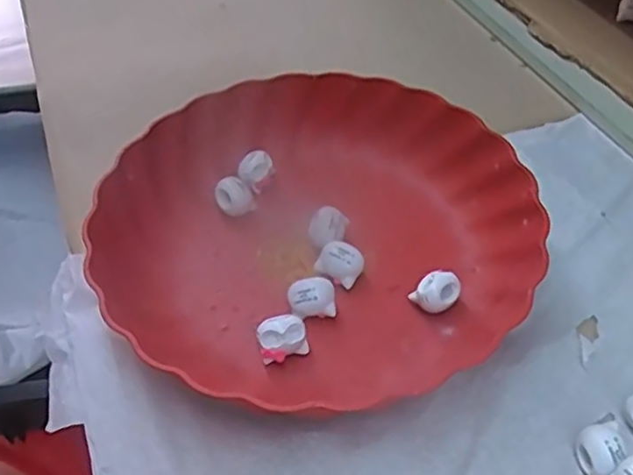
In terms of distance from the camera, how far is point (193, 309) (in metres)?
0.370

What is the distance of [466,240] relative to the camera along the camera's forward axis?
39.9 centimetres

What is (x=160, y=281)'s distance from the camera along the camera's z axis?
1.211 feet

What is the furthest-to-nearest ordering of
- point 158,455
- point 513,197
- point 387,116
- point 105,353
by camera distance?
point 387,116, point 513,197, point 105,353, point 158,455

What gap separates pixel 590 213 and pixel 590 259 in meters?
0.037

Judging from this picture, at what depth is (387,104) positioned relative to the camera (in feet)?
1.451

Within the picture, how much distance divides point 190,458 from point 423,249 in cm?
18.5

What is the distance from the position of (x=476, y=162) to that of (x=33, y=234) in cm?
55.0

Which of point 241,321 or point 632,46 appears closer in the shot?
point 241,321

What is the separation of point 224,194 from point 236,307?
0.078m

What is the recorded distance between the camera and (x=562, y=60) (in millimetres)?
511

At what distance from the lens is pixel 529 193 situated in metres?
0.370

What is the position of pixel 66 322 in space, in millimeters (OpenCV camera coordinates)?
(-136, 47, 355)

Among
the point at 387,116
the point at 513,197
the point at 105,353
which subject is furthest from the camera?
the point at 387,116

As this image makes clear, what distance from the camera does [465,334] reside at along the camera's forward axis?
1.160 feet

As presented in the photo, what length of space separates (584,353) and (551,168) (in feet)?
0.475

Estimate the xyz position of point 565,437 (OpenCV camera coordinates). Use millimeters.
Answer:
(120, 97, 314)

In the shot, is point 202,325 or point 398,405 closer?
point 398,405

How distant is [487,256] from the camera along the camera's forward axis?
1.256ft

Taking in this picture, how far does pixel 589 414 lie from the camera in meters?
0.322

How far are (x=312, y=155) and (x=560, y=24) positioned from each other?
0.830 feet

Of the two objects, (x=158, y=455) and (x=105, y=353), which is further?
(x=105, y=353)

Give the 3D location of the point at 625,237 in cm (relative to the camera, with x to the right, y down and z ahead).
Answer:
(18.9, 0.0, 40.0)
